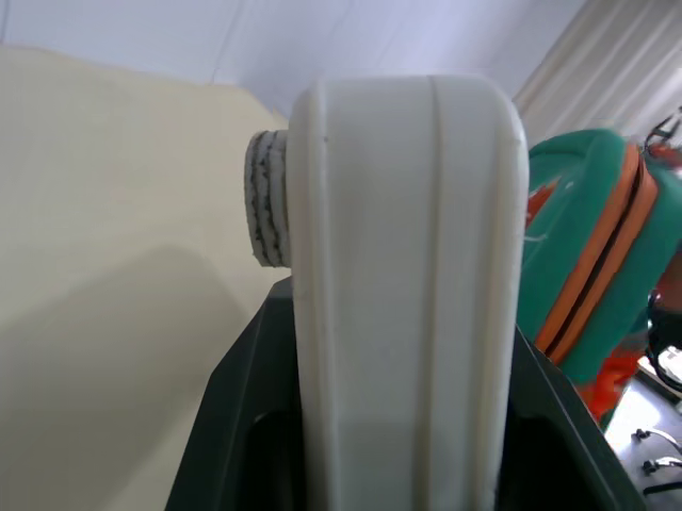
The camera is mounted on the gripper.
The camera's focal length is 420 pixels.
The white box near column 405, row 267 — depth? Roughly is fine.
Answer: 6 cm
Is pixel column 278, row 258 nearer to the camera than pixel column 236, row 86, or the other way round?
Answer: pixel column 278, row 258
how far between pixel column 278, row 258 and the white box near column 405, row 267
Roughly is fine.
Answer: 2 cm
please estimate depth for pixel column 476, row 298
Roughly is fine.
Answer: 6 cm
